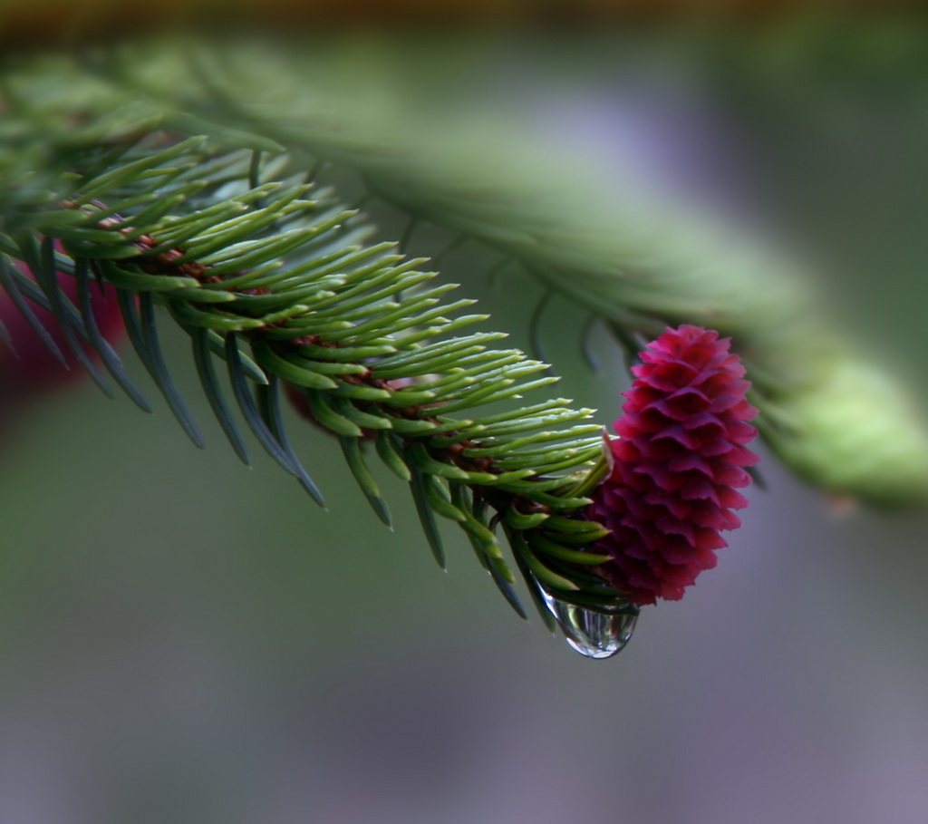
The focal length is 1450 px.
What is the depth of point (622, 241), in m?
0.13
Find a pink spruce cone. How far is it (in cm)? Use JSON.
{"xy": [675, 467], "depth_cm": 9.0}
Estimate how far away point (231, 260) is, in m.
0.10
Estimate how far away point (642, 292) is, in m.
0.13
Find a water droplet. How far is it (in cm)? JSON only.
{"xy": [593, 627], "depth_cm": 10.6}
